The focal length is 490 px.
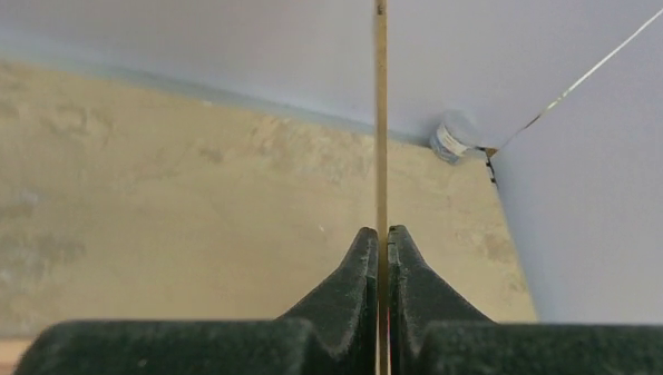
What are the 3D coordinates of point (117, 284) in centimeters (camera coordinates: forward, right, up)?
(41.1, -17.1, -7.8)

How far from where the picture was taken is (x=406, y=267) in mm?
104

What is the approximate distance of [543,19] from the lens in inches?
21.28

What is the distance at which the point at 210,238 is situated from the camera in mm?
465

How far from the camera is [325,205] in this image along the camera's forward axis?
0.545 metres

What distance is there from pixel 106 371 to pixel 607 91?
0.687 meters

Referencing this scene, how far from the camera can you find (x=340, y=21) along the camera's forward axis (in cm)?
52.1

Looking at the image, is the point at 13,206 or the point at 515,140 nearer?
the point at 13,206

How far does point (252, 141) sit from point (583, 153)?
1.402 feet

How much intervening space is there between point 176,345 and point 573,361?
0.027 meters

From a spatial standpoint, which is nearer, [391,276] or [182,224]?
[391,276]

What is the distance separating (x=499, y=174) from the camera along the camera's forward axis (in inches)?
29.48

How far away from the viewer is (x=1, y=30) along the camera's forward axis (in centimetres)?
48.4

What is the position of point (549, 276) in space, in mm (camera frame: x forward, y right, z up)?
(626, 296, -121)

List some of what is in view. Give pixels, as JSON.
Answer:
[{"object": "thin brown fibreboard backing board", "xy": [379, 78]}]

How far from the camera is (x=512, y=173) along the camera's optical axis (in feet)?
2.386

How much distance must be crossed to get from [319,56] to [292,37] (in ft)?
0.133
